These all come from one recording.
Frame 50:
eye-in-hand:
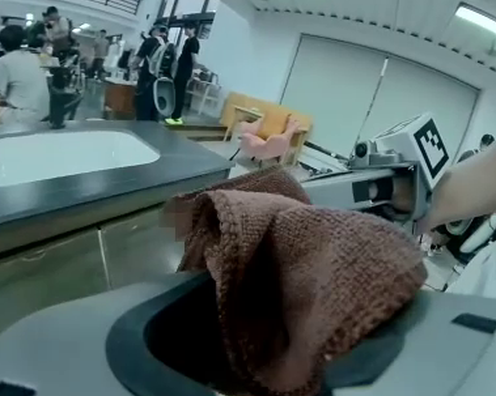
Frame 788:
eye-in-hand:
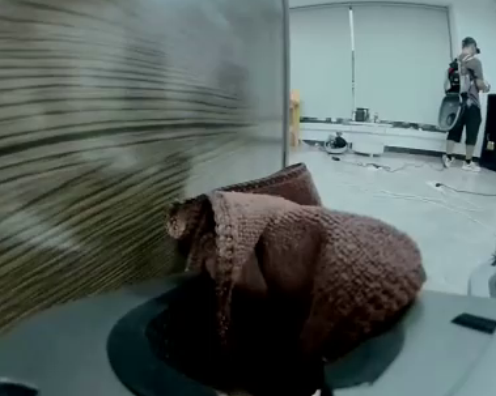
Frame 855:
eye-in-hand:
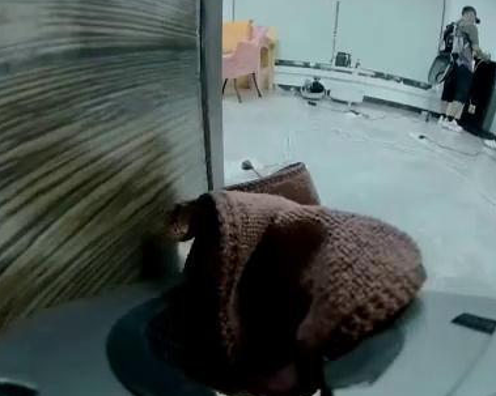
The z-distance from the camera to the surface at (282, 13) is 2.27 meters.
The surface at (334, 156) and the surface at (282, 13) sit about 2.99 meters from each other.
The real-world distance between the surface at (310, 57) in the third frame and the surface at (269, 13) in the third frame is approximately 1.01 meters.
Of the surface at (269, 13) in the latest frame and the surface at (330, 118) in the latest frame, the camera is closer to the surface at (330, 118) in the latest frame.
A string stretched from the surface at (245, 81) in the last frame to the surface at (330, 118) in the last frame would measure 1.50 meters.
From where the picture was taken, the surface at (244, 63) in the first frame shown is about 3.65 meters away.
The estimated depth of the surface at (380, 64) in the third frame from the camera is 2.26 meters.
